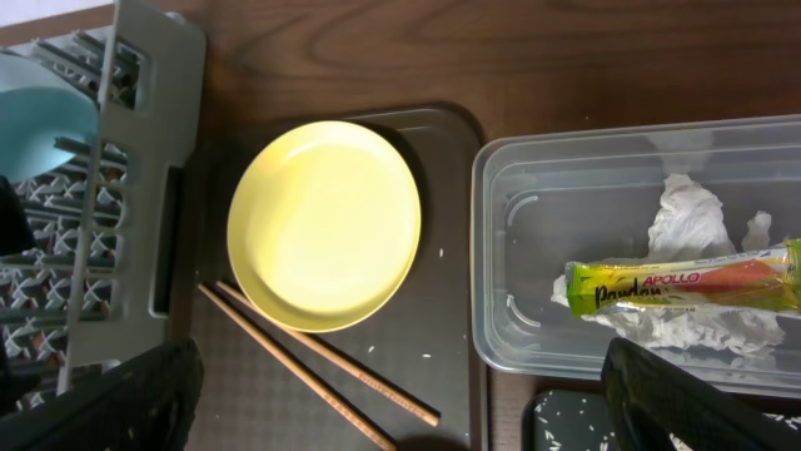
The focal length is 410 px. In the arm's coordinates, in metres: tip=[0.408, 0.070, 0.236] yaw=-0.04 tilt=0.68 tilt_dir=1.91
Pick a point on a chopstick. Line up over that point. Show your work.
Chopstick: pixel (352, 415)
Where the gripper would land: (482, 325)
Gap right in the image ~ -0.111 m
Gap up in the image ~ -0.077 m
Image right, in the arm's axes = (cos(yaw), sin(yaw)) = (cos(-0.04), sin(-0.04)) = (0.999, -0.040)
Image up, in the arm's axes = (-sin(yaw), cos(yaw)) = (0.040, 0.999)
Move = gap right * image right + gap up * image up = -0.111 * (0.999, -0.040) + (-0.077) * (0.040, 0.999) = (-0.114, -0.072) m
New position = tip + move = (0.408, 0.070) + (-0.114, -0.072) = (0.294, -0.002) m
Distance to move = sqrt((-0.114)**2 + (-0.072)**2) = 0.135 m
Lined up to begin with (within 0.02 m)? 0.135 >= 0.02, so no
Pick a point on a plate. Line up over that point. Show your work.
Plate: pixel (323, 214)
Where the gripper would land: (482, 325)
Gap right in the image ~ -0.143 m
Gap up in the image ~ 0.095 m
Image right, in the arm's axes = (cos(yaw), sin(yaw)) = (cos(-0.04), sin(-0.04)) = (0.999, -0.040)
Image up, in the arm's axes = (-sin(yaw), cos(yaw)) = (0.040, 0.999)
Move = gap right * image right + gap up * image up = -0.143 * (0.999, -0.040) + 0.095 * (0.040, 0.999) = (-0.139, 0.101) m
New position = tip + move = (0.408, 0.070) + (-0.139, 0.101) = (0.269, 0.171) m
Distance to move = sqrt((-0.139)**2 + 0.101**2) = 0.172 m
Lined up to begin with (within 0.02 m)? 0.172 >= 0.02, so no
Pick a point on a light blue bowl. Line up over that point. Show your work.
Light blue bowl: pixel (48, 112)
Where the gripper would land: (482, 325)
Gap right in the image ~ -0.325 m
Gap up in the image ~ 0.163 m
Image right, in the arm's axes = (cos(yaw), sin(yaw)) = (cos(-0.04), sin(-0.04)) = (0.999, -0.040)
Image up, in the arm's axes = (-sin(yaw), cos(yaw)) = (0.040, 0.999)
Move = gap right * image right + gap up * image up = -0.325 * (0.999, -0.040) + 0.163 * (0.040, 0.999) = (-0.318, 0.176) m
New position = tip + move = (0.408, 0.070) + (-0.318, 0.176) = (0.090, 0.246) m
Distance to move = sqrt((-0.318)**2 + 0.176**2) = 0.363 m
Lined up to begin with (within 0.02 m)? 0.363 >= 0.02, so no
